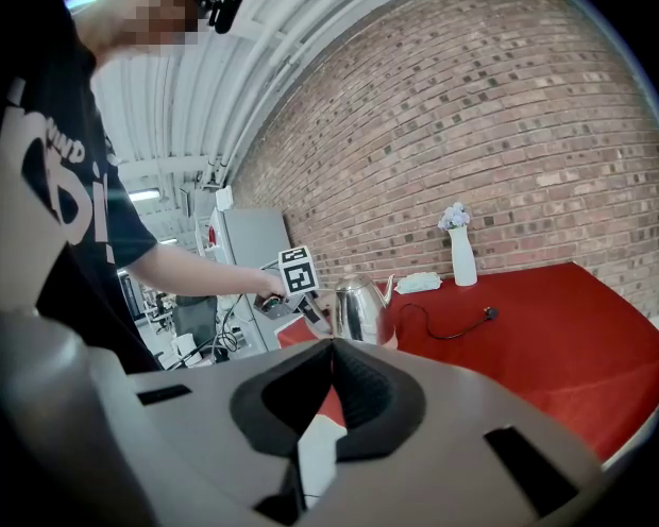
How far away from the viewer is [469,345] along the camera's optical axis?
0.905 ft

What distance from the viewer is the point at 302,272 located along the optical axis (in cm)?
30.0

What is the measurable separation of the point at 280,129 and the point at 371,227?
1.32 meters

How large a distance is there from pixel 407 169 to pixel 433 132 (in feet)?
0.72

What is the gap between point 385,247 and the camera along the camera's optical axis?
874mm

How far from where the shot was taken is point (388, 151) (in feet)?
2.30

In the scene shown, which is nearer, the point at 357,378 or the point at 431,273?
the point at 357,378

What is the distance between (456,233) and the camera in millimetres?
533

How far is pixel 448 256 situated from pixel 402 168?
48.6cm

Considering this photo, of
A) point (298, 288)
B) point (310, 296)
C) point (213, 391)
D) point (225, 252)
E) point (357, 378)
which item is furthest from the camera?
point (225, 252)

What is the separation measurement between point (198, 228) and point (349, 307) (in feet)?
8.10

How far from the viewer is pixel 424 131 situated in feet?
1.81

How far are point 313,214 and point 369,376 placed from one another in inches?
48.31

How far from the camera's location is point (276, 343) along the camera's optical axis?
3.888 ft

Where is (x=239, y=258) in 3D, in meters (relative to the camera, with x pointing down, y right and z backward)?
(-0.034, -0.659, -1.089)

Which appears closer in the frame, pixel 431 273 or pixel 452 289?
pixel 452 289

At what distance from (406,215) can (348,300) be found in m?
0.61

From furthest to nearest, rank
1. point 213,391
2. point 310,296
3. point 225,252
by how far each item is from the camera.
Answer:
1. point 225,252
2. point 310,296
3. point 213,391

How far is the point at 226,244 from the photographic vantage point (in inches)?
40.59

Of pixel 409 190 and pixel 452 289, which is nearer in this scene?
pixel 452 289

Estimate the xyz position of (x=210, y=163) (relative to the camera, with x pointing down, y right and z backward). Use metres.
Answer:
(-1.337, -1.589, -1.644)

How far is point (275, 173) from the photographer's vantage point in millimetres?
1416

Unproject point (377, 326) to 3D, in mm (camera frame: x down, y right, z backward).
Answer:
(149, 113, -354)
